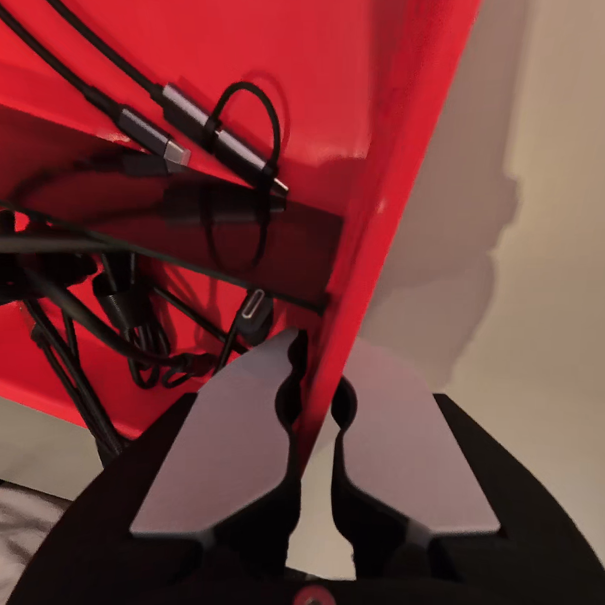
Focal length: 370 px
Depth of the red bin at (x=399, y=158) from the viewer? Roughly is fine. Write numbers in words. seventy millimetres
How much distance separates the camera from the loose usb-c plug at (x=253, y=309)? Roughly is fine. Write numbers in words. one hundred forty-nine millimetres
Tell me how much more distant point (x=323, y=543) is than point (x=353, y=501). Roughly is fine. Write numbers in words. two hundred thirty-two millimetres
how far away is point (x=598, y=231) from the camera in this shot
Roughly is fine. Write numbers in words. one hundred forty-three millimetres
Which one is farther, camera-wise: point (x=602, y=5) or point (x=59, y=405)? point (x=59, y=405)
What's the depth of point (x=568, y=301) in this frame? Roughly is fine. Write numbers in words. one hundred fifty-seven millimetres
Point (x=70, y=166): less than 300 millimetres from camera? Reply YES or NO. YES
